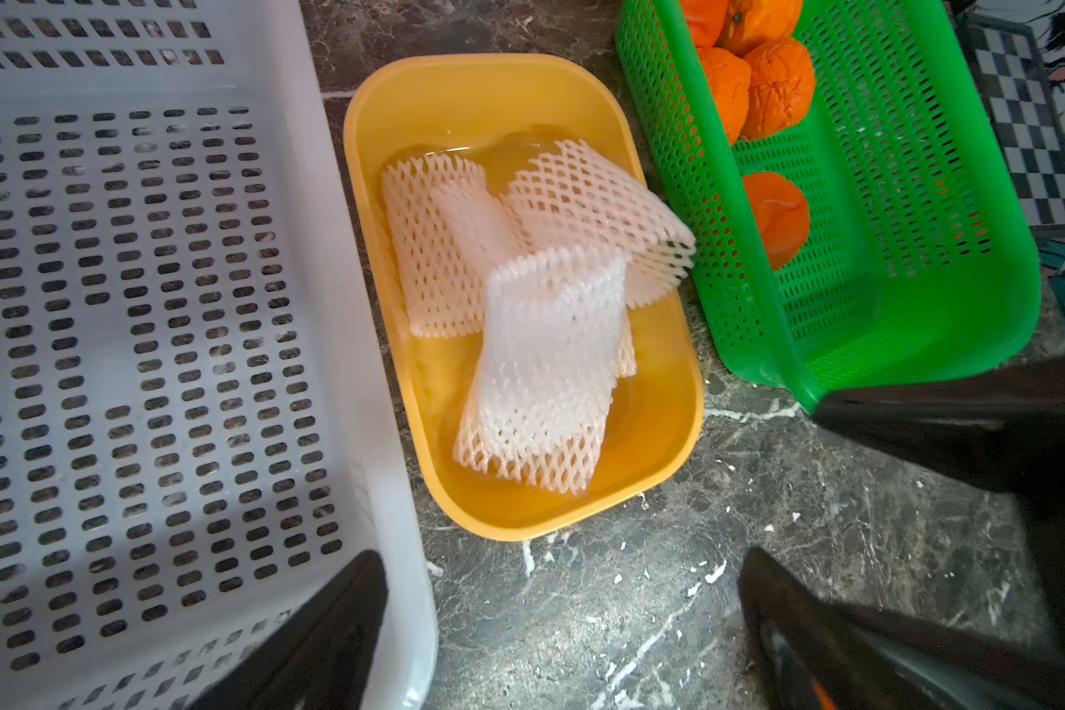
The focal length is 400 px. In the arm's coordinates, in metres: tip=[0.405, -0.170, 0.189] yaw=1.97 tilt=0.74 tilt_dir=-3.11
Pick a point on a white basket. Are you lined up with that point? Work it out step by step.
White basket: at (203, 474)
Spot straight below the gripper: (486, 495)
Offset right in the image ≈ -0.144 m
Offset up in the image ≈ 0.011 m
Image right, in the arm's axes = (cos(yaw), sin(yaw)) = (cos(1.97), sin(1.97)) = (-0.389, 0.921)
Image up, in the arm's axes = (-sin(yaw), cos(yaw)) = (-0.921, -0.389)
Move = offset right × image right + offset up × image up = -0.144 × (-0.389, 0.921) + 0.011 × (-0.921, -0.389) = (0.046, -0.137) m
Target = tip + move = (0.405, -0.170) + (0.046, -0.137) = (0.451, -0.307) m
Distance to move = √(0.046² + (-0.137)²) = 0.145 m
Lined up (within 0.02 m)? 0.145 ≥ 0.02, so no
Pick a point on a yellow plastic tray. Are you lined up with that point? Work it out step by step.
Yellow plastic tray: at (463, 99)
Spot straight below the gripper: (486, 495)
Offset right in the image ≈ -0.022 m
Offset up in the image ≈ 0.219 m
Image right, in the arm's axes = (cos(yaw), sin(yaw)) = (cos(1.97), sin(1.97)) = (-0.389, 0.921)
Image up, in the arm's axes = (-sin(yaw), cos(yaw)) = (-0.921, -0.389)
Move = offset right × image right + offset up × image up = -0.022 × (-0.389, 0.921) + 0.219 × (-0.921, -0.389) = (-0.193, -0.105) m
Target = tip + move = (0.405, -0.170) + (-0.193, -0.105) = (0.212, -0.275) m
Distance to move = √((-0.193)² + (-0.105)²) = 0.220 m
Lined up (within 0.02 m)? 0.220 ≥ 0.02, so no
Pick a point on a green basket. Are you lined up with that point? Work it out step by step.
Green basket: at (905, 297)
Spot straight below the gripper: (486, 495)
Offset right in the image ≈ 0.367 m
Offset up in the image ≈ 0.139 m
Image right, in the arm's axes = (cos(yaw), sin(yaw)) = (cos(1.97), sin(1.97)) = (-0.389, 0.921)
Image up, in the arm's axes = (-sin(yaw), cos(yaw)) = (-0.921, -0.389)
Move = offset right × image right + offset up × image up = 0.367 × (-0.389, 0.921) + 0.139 × (-0.921, -0.389) = (-0.271, 0.284) m
Target = tip + move = (0.405, -0.170) + (-0.271, 0.284) = (0.134, 0.114) m
Distance to move = √((-0.271)² + 0.284²) = 0.393 m
Lined up (within 0.02 m)? 0.393 ≥ 0.02, so no
